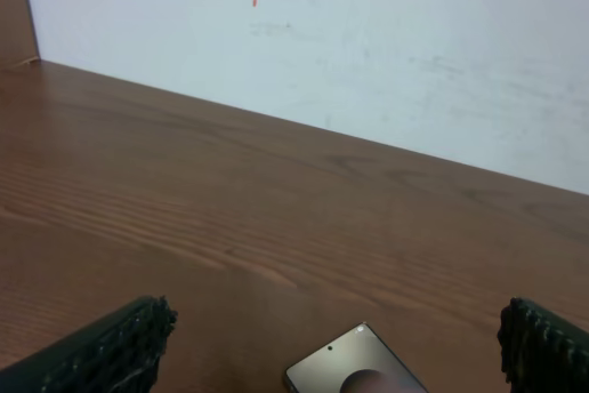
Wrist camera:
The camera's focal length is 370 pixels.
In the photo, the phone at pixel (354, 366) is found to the right of the gripper.
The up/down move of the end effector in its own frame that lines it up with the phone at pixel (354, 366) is 15.0 cm down.
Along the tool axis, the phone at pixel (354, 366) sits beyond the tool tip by 10.4 cm.
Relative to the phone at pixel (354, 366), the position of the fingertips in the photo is higher.
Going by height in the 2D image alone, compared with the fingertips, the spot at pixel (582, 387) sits lower.
